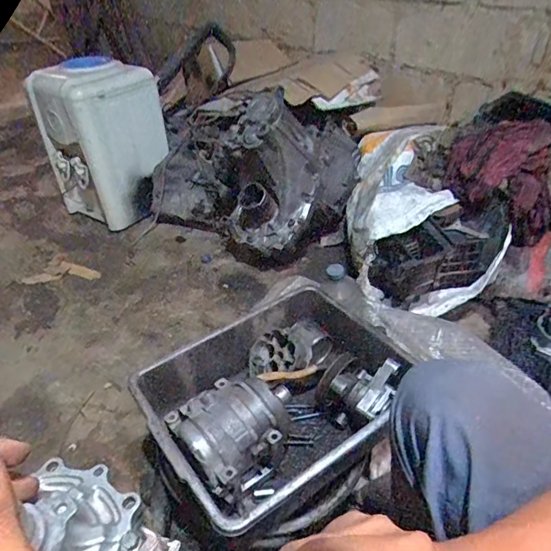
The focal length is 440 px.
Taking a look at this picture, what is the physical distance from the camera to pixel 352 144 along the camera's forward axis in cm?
138.9

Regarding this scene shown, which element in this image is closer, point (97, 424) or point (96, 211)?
point (97, 424)

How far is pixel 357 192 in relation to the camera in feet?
4.24

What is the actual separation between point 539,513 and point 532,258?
1095 mm

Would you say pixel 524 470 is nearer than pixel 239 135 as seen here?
Yes

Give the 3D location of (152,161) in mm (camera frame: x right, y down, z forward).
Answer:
(-414, -386, 1486)

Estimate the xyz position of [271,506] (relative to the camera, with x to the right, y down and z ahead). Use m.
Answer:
(-0.004, 0.280, 0.534)

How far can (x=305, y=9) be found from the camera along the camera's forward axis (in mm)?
1467

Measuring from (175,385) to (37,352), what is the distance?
1.860 ft

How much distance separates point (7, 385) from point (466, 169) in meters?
1.26

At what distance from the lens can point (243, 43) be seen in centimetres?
181.7

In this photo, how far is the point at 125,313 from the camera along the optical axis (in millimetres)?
1197

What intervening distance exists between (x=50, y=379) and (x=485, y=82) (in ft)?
5.63

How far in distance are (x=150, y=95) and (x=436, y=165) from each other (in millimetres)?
892

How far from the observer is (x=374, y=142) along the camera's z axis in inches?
54.43

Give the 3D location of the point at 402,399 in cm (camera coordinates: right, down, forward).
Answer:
(12.4, 12.1, 43.1)

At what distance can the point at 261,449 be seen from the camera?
2.027 ft

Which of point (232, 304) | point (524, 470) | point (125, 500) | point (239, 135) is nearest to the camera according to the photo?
point (125, 500)

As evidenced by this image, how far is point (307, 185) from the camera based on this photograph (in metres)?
1.23

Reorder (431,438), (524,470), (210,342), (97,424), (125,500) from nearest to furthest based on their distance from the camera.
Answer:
(125,500)
(524,470)
(431,438)
(210,342)
(97,424)

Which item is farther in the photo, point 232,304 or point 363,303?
point 232,304

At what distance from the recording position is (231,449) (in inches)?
23.36

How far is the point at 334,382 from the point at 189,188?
0.90m
